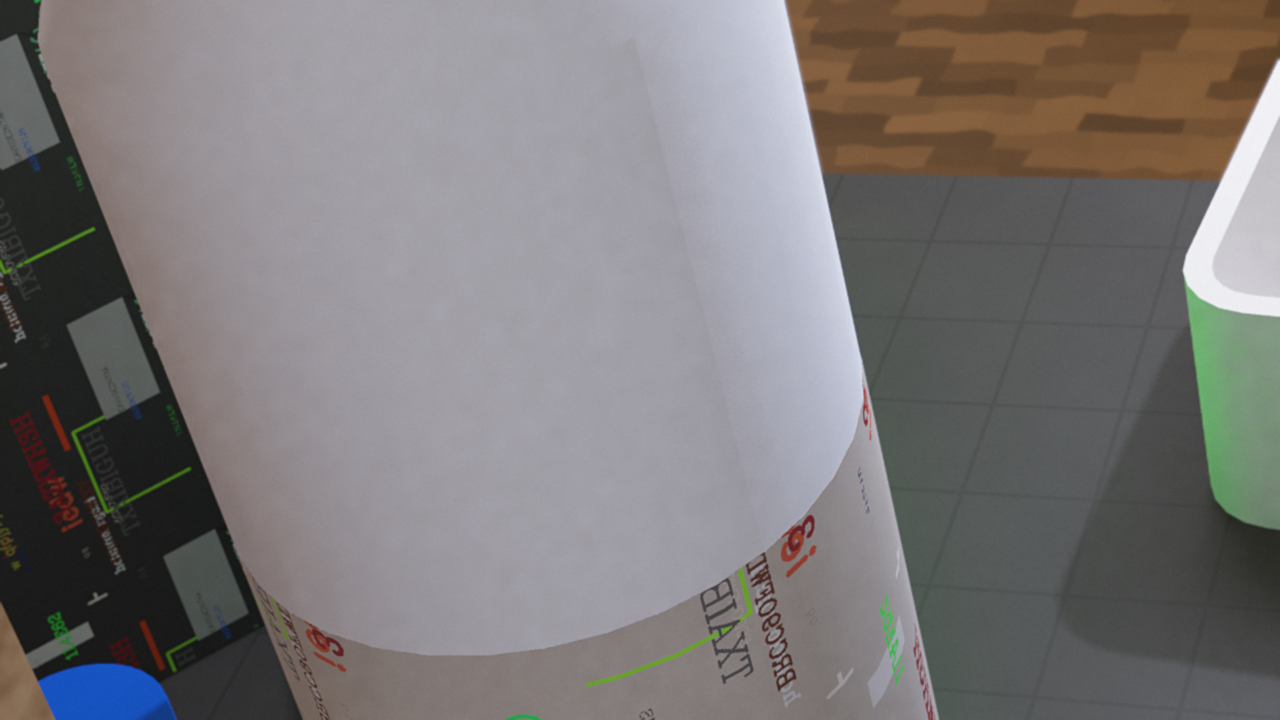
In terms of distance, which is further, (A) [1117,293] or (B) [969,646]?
(A) [1117,293]

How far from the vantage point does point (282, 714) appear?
606 mm

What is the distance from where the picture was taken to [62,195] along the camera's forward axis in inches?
21.94

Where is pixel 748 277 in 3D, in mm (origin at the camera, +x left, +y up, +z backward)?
(-13, 10, -360)

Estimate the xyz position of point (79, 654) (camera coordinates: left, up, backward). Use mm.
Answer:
(113, -59, -607)

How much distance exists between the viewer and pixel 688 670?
38.1 centimetres

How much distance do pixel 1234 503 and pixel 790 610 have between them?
0.737 feet

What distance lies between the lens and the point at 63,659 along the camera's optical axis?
0.606m

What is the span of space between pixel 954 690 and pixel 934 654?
11 mm

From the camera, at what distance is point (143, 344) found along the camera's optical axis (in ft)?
1.907

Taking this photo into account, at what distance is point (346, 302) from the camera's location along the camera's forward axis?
34.2 cm

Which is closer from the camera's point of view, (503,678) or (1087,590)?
(503,678)

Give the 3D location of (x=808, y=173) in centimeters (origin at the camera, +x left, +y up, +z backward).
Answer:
(-2.1, 2.3, -37.4)

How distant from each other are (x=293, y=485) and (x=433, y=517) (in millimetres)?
19

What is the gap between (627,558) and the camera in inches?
14.48

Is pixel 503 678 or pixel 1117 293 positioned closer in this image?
pixel 503 678

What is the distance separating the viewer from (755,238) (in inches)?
14.16

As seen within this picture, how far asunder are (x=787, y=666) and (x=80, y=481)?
0.774 ft

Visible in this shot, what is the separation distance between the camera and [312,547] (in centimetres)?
37.3

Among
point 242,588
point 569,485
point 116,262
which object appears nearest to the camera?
point 569,485

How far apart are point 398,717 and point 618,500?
0.158 ft

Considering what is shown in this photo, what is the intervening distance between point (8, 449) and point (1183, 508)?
229mm

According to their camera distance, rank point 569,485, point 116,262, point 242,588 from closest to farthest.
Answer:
point 569,485 → point 116,262 → point 242,588
